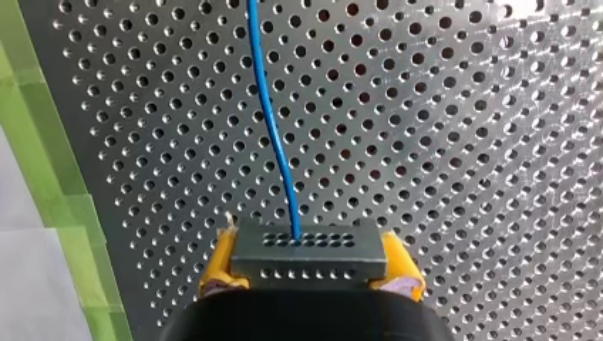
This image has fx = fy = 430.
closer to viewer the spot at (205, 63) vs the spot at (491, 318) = The spot at (205, 63)
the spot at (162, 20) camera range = 0.305 m
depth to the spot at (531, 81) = 0.301 m
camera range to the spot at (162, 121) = 0.330 m
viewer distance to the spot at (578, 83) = 0.299 m
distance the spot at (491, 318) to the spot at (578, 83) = 0.201 m
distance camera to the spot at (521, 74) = 0.300 m
